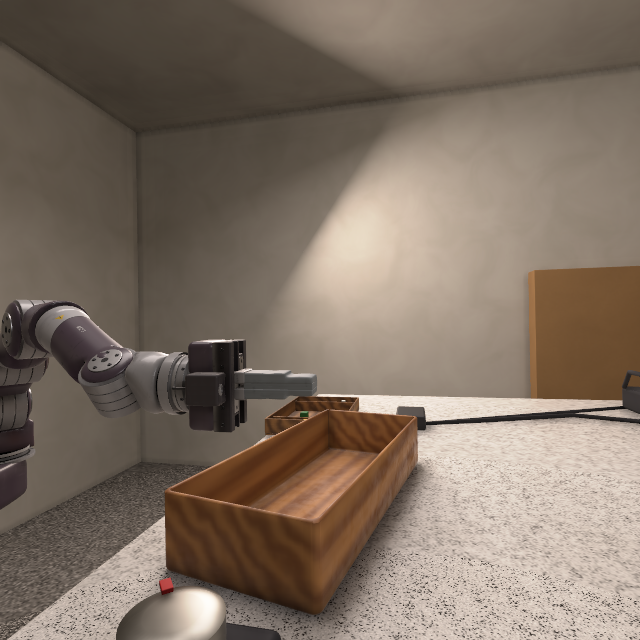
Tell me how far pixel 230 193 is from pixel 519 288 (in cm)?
242.2

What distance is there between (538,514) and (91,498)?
10.135 feet

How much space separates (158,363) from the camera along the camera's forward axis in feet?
1.483

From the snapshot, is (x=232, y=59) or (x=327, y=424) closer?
(x=327, y=424)

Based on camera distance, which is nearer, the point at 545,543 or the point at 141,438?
the point at 545,543

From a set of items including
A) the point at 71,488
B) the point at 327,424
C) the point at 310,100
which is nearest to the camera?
the point at 327,424

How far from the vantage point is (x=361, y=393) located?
10.722ft

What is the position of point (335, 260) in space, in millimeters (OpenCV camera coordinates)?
(124, -477, 3315)

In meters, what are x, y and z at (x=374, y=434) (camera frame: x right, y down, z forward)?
(0.147, 0.310, 1.118)

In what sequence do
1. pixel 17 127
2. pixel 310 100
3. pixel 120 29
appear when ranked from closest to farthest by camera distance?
pixel 120 29, pixel 17 127, pixel 310 100

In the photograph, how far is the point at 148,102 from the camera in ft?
10.550

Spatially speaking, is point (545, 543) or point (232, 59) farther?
point (232, 59)

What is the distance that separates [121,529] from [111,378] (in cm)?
254.2

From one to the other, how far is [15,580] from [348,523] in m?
2.262

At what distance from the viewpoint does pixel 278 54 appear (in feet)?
8.754

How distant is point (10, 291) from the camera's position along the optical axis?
2527 mm

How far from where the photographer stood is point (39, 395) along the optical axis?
2709mm

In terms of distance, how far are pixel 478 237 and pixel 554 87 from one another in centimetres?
117.3

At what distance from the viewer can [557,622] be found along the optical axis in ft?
1.647

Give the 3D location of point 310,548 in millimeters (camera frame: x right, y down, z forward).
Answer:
(-12, 286, 518)

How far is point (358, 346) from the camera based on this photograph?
3274mm

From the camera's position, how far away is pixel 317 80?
2963 millimetres

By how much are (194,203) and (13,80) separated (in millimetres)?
1388
